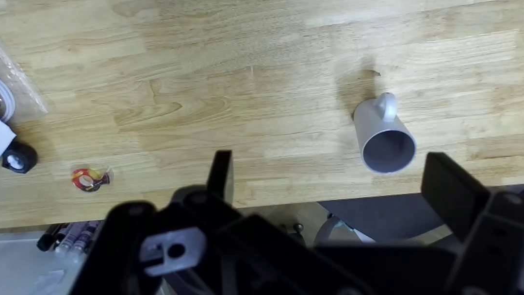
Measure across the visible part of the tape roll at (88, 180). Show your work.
Real size ≈ 8.1 cm
Opposite edges: (71, 180), (110, 180)
Size in the image = 110 - 71 = 39 px
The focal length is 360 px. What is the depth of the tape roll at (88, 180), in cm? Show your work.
Distance = focal length · real size / size in the image = 360 · 8.1 / 39 = 74.8 cm
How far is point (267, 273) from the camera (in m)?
0.081
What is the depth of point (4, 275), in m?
1.606
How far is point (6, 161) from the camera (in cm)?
73.6
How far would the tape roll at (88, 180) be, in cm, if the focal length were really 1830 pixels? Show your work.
Distance = focal length · real size / size in the image = 1830 · 8.1 / 39 = 380.1 cm
